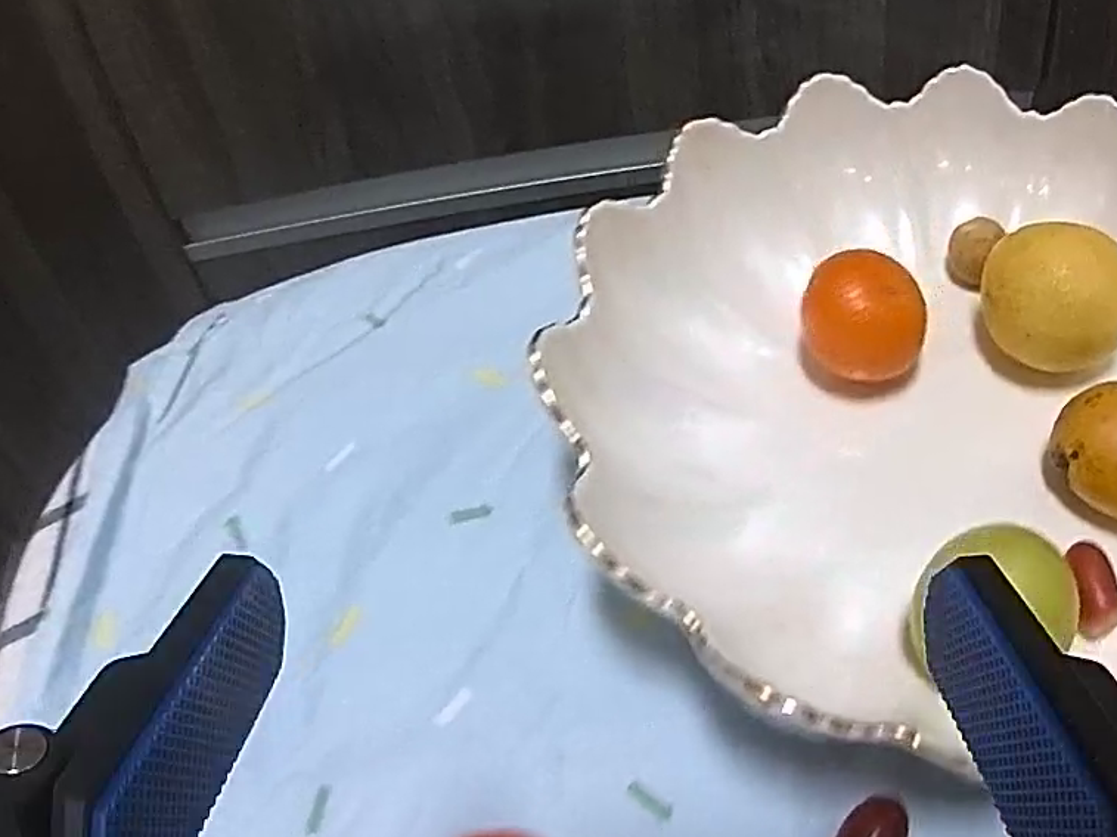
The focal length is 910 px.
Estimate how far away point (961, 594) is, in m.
0.10
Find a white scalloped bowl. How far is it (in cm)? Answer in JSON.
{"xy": [704, 440], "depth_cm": 30.7}
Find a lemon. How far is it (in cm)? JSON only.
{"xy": [1058, 295], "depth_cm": 28.2}
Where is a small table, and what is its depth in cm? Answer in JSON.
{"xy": [350, 440], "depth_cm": 33.7}
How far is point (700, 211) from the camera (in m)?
0.34
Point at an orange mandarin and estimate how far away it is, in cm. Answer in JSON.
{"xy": [862, 315], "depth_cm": 30.0}
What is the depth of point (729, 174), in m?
0.34
